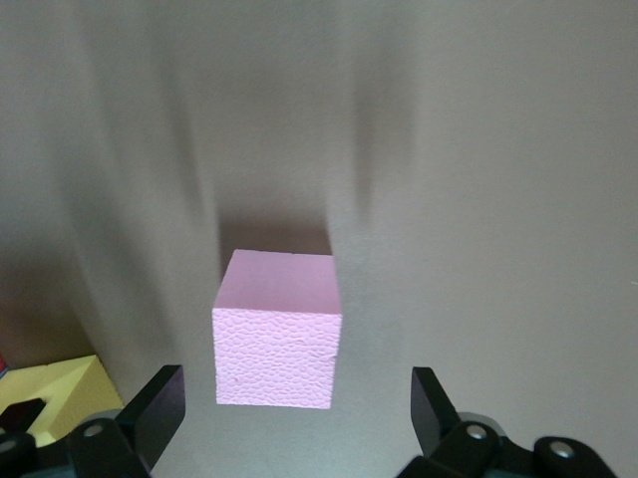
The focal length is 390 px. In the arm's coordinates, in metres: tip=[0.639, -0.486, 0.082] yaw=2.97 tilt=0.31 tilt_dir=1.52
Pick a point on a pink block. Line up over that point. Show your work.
Pink block: at (277, 306)
Spot straight below the gripper: (298, 349)
Gap right in the image ≈ -0.009 m
Gap up in the image ≈ 0.023 m
Image right, in the arm's axes = (cos(yaw), sin(yaw)) = (cos(2.97), sin(2.97)) = (-0.985, 0.171)
Image up, in the arm's axes = (-sin(yaw), cos(yaw)) = (-0.171, -0.985)
Move = gap right * image right + gap up * image up = -0.009 * (-0.985, 0.171) + 0.023 * (-0.171, -0.985) = (0.005, -0.024) m
Target = tip + move = (0.639, -0.486) + (0.005, -0.024) = (0.644, -0.510) m
Length of the move = sqrt(0.005^2 + (-0.024)^2) = 0.025 m
Lined up before moving (within 0.02 m)? 0.025 >= 0.02, so no
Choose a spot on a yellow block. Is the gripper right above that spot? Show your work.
Yellow block: at (76, 388)
Spot straight below the gripper: (298, 349)
Gap right in the image ≈ -0.139 m
Gap up in the image ≈ -0.051 m
Image right, in the arm's axes = (cos(yaw), sin(yaw)) = (cos(2.97), sin(2.97)) = (-0.985, 0.171)
Image up, in the arm's axes = (-sin(yaw), cos(yaw)) = (-0.171, -0.985)
Move = gap right * image right + gap up * image up = -0.139 * (-0.985, 0.171) + (-0.051) * (-0.171, -0.985) = (0.146, 0.026) m
Target = tip + move = (0.639, -0.486) + (0.146, 0.026) = (0.785, -0.460) m
Length of the move = sqrt(0.146^2 + 0.026^2) = 0.148 m
Lined up (within 0.02 m)? 0.148 >= 0.02, so no
